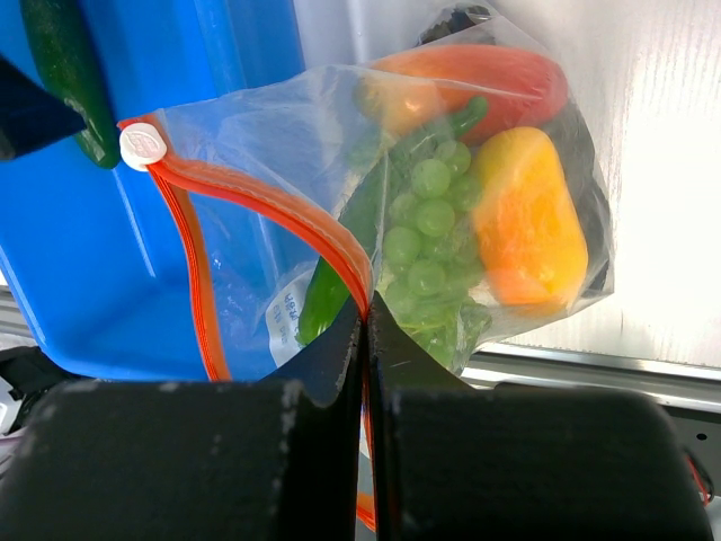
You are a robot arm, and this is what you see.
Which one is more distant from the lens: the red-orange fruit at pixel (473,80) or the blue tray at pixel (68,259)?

The blue tray

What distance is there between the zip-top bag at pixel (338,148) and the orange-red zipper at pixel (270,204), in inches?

4.6 in

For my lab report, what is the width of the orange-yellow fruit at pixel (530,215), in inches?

2.4 in

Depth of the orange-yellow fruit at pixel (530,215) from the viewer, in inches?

9.6 in

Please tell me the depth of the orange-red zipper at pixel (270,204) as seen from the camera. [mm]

147 mm

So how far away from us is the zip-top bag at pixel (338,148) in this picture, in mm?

252 mm

